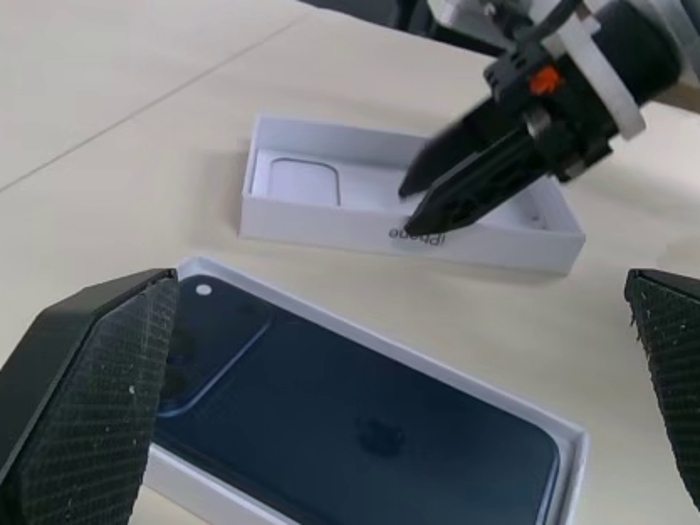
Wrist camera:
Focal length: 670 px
**Pixel (487, 32) — depth?
1. 47.1 centimeters
2. 76.1 centimeters
3. 29.2 centimeters
4. 18.1 centimeters**
3.

**Next: pixel (76, 435) or pixel (554, 507), which is closer to the camera?
1. pixel (554, 507)
2. pixel (76, 435)**
2.

**Is it pixel (214, 436) or pixel (225, 302) that's closer to the camera?
1. pixel (225, 302)
2. pixel (214, 436)**
2.

**Please estimate how far pixel (76, 435) lies from pixel (225, 302).
1. 12.7 centimeters
2. 19.6 centimeters**
2.

**Please give distance of pixel (554, 452) from pixel (487, 32).
1. 5.4 centimeters
2. 3.0 centimeters
3. 9.7 centimeters
4. 17.6 centimeters**
4.

**For the log: distance between pixel (543, 436) and pixel (554, 507)?
1. 6.7 centimeters
2. 4.3 centimeters
3. 2.8 centimeters**
3.

